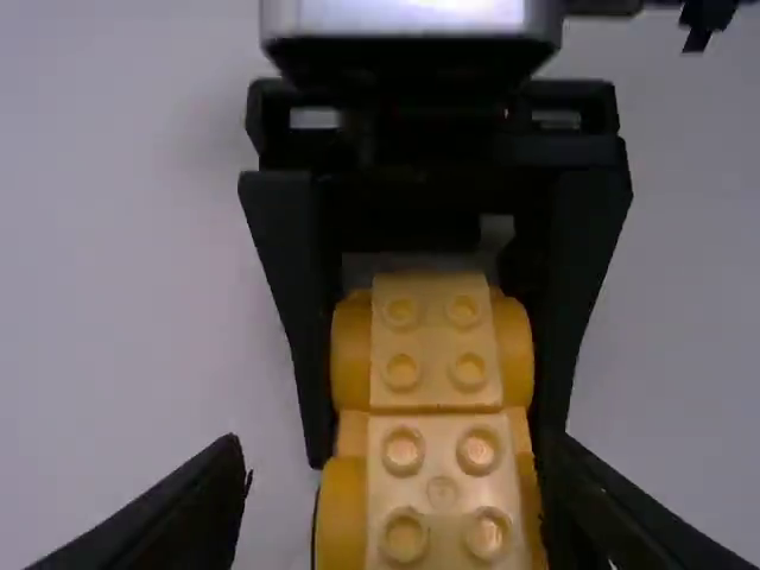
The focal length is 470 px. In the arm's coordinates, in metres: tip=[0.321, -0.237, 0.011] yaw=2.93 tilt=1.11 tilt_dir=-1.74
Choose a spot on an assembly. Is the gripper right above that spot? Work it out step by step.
Assembly: pixel (434, 410)
Going straight down, the gripper lands at: (394, 465)
Gap right in the image ≈ 0.010 m
Gap up in the image ≈ 0.012 m
Image right, in the arm's axes = (cos(yaw), sin(yaw)) = (cos(2.93), sin(2.93)) = (-0.978, 0.210)
Image up, in the arm's axes = (-sin(yaw), cos(yaw)) = (-0.210, -0.978)
Move = gap right * image right + gap up * image up = 0.010 * (-0.978, 0.210) + 0.012 * (-0.210, -0.978) = (-0.012, -0.010) m
New position = tip + move = (0.321, -0.237) + (-0.012, -0.010) = (0.309, -0.247) m
Length of the move = sqrt((-0.012)^2 + (-0.010)^2) = 0.016 m
Lined up (within 0.02 m)? 0.016 < 0.02, so yes
